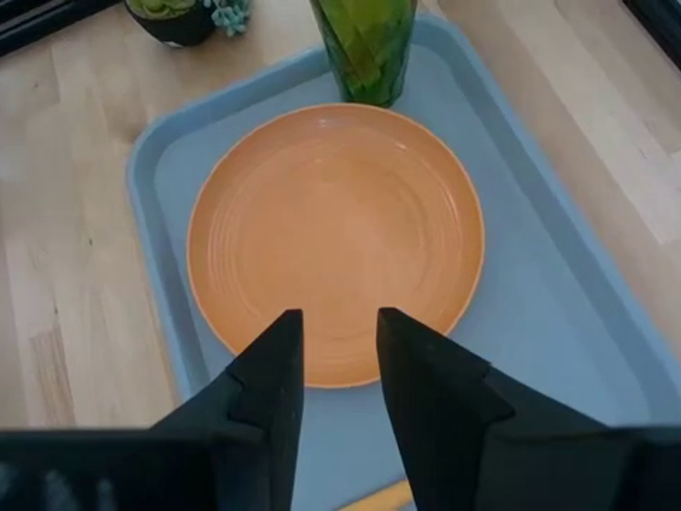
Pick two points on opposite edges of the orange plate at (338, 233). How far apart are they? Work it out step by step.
True size ~ 24.9 cm
Opposite edges: (210, 325), (458, 160)
Apparent size = sqrt((458 - 210)**2 + (325 - 160)**2) = 298 px
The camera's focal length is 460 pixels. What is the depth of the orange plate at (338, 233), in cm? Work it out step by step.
Distance = focal length * true size / apparent size = 460 * 24.9 / 298 = 38.4 cm
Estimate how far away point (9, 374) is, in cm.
44.8
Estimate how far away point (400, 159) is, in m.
0.41
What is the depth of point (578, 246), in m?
0.36
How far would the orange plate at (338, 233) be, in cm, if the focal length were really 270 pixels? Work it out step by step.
Distance = focal length * true size / apparent size = 270 * 24.9 / 298 = 22.6 cm
